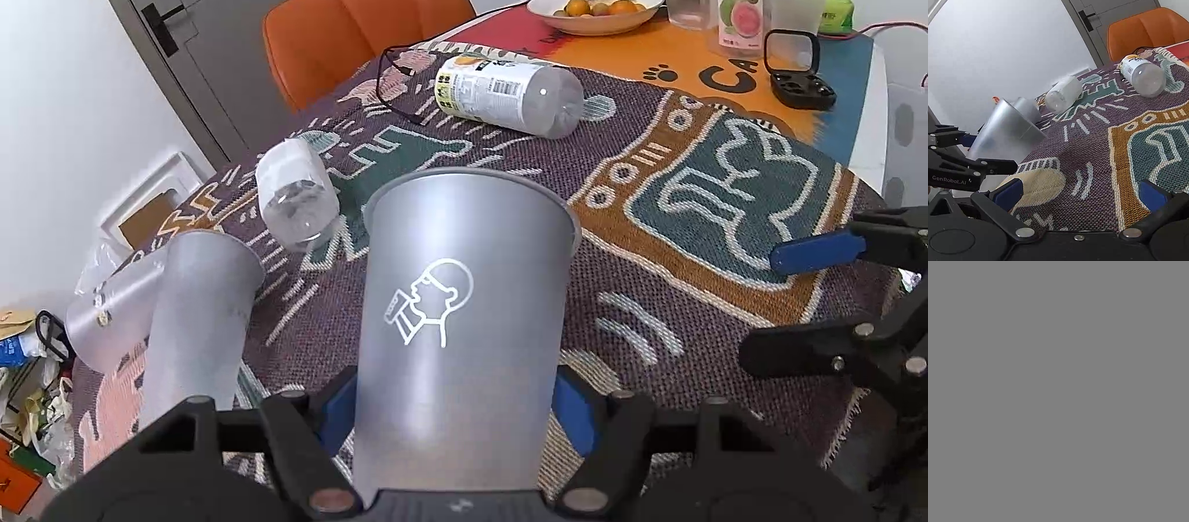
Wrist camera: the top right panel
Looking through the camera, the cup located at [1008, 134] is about 218 mm away.
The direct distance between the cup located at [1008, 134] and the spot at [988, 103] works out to 2280 mm.
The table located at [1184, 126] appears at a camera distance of 190 mm.
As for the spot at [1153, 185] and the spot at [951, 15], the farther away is the spot at [951, 15].
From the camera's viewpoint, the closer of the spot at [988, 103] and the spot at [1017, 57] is the spot at [1017, 57].
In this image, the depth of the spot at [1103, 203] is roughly 177 mm.
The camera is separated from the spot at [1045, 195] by 237 mm.
